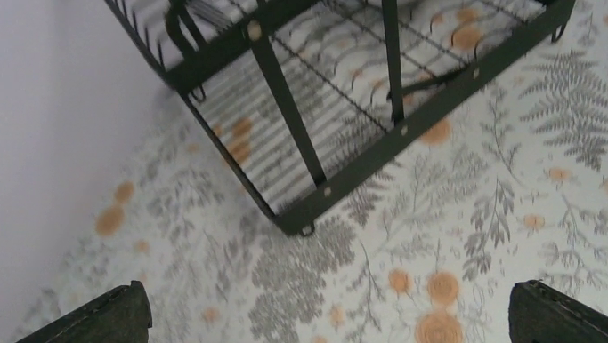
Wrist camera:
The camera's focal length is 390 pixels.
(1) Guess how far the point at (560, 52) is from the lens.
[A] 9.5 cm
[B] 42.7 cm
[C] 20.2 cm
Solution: B
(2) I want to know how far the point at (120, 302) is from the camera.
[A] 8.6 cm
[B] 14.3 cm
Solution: A
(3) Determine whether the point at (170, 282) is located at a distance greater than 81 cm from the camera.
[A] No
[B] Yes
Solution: A
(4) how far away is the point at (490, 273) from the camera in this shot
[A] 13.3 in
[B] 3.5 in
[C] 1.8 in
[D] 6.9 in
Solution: A
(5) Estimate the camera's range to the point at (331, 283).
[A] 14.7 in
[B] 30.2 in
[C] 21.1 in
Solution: A
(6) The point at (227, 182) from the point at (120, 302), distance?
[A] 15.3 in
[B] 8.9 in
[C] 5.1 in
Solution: A
